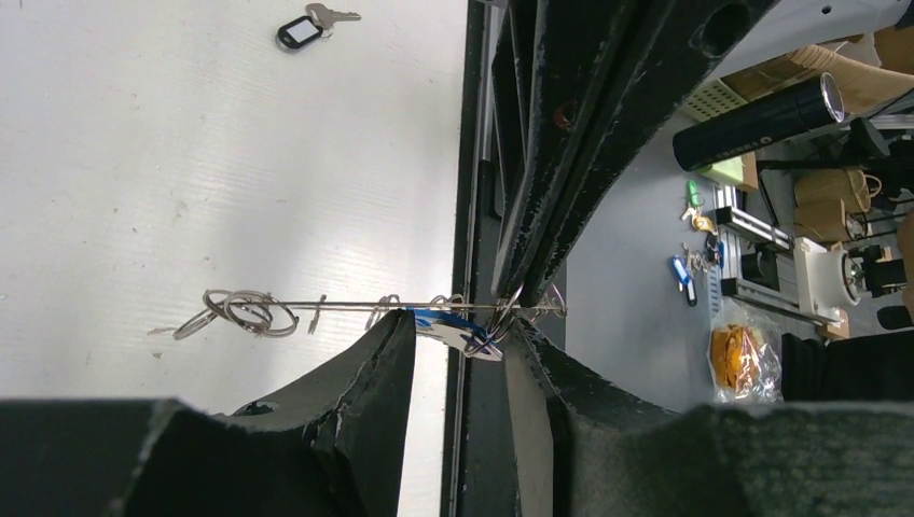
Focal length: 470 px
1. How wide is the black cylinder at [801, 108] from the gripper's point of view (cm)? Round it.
7 cm.
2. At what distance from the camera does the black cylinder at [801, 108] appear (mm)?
620 mm.
